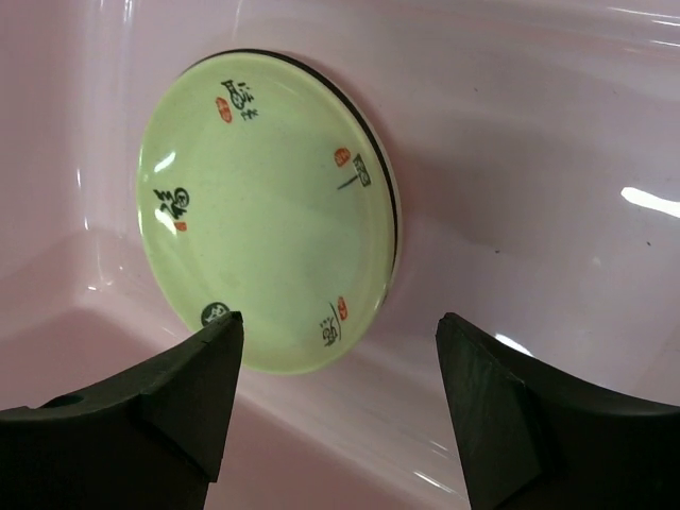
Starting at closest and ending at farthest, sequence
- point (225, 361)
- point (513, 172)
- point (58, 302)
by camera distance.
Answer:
point (225, 361)
point (513, 172)
point (58, 302)

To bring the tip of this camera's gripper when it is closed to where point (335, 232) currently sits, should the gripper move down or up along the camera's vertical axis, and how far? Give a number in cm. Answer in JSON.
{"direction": "up", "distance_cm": 3.5}

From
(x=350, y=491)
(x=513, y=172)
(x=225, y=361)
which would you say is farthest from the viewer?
(x=350, y=491)

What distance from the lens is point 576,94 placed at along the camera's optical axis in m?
0.151

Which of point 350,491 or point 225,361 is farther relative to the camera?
point 350,491

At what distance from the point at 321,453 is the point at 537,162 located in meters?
0.188

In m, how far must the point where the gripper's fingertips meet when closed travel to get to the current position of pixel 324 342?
0.060

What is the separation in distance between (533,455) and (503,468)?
0.058 ft

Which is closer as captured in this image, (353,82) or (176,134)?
(353,82)

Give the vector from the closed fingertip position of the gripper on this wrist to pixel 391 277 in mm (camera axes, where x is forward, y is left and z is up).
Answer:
(41, -23, 14)

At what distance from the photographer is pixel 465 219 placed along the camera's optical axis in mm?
180

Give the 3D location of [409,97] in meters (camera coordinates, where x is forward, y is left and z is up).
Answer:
(0.177, -0.026, 0.069)

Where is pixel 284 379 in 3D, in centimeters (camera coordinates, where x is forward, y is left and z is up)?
(25.2, 3.8, -7.2)

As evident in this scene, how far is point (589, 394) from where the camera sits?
7.5 centimetres

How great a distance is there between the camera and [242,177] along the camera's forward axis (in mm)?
209

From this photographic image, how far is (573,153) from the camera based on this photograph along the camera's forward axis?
0.156 meters

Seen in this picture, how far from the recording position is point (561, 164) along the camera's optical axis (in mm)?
159

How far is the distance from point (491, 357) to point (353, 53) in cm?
14.5

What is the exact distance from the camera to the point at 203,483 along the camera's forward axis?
0.106 m

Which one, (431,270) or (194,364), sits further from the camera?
(431,270)

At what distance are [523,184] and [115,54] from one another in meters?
0.239

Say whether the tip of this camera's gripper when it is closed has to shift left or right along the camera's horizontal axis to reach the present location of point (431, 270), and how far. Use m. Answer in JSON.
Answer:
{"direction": "right", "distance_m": 0.042}

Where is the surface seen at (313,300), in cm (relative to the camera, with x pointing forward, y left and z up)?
(20.7, 1.7, -2.0)

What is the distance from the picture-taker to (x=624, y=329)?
0.164 metres

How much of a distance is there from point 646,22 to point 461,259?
10.4 centimetres

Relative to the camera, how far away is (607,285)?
0.535 ft

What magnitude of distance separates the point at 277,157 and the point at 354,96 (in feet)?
0.148
